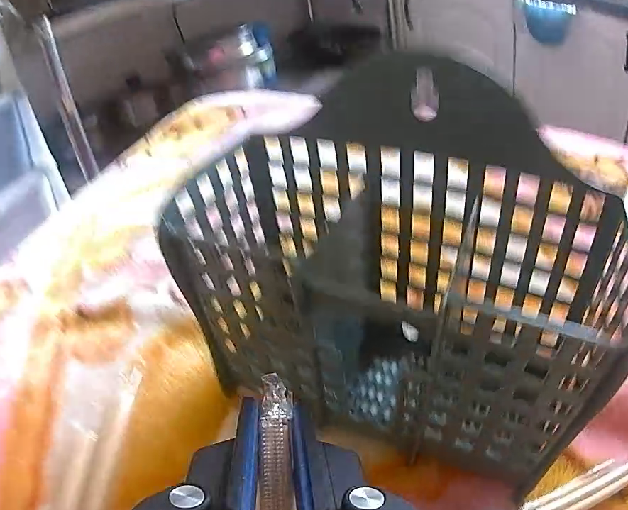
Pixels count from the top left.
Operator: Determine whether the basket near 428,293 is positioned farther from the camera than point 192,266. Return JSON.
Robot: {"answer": true}
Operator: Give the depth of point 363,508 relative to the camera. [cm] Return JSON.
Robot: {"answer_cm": 7.2}
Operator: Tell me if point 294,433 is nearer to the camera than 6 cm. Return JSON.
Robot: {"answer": false}
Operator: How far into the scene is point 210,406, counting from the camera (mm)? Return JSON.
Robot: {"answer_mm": 228}
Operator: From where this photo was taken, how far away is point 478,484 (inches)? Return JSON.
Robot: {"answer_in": 7.0}
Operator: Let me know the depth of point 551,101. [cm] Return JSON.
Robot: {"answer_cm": 122.6}
